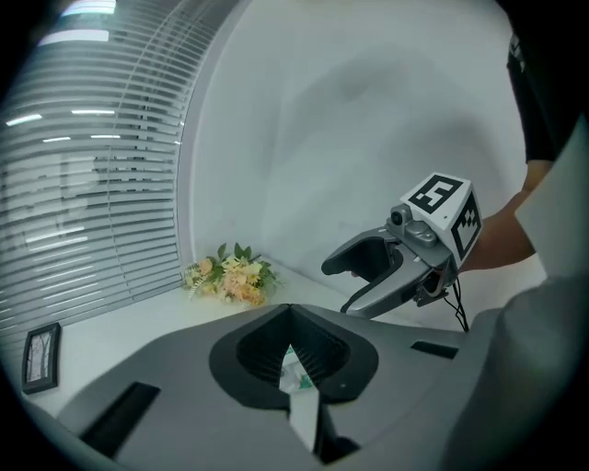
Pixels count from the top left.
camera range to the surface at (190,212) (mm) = 308
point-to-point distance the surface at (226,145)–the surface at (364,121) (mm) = 391
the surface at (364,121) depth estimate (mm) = 299
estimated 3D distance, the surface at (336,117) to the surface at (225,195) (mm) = 408
